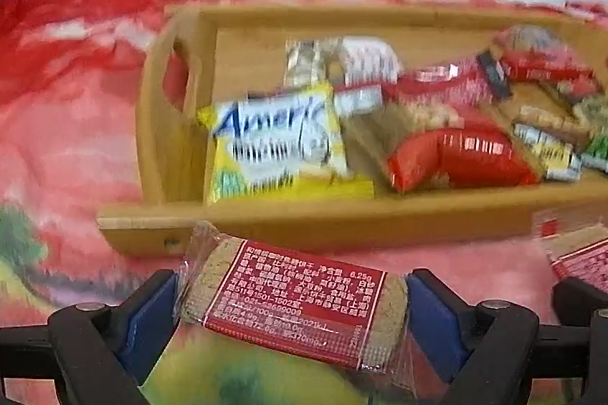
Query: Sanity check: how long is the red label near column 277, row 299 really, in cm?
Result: about 4.3cm
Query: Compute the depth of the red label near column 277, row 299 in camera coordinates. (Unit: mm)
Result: about 145mm
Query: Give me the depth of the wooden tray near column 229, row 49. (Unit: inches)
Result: about 15.4in
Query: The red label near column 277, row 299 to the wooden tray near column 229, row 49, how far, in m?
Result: about 0.277m
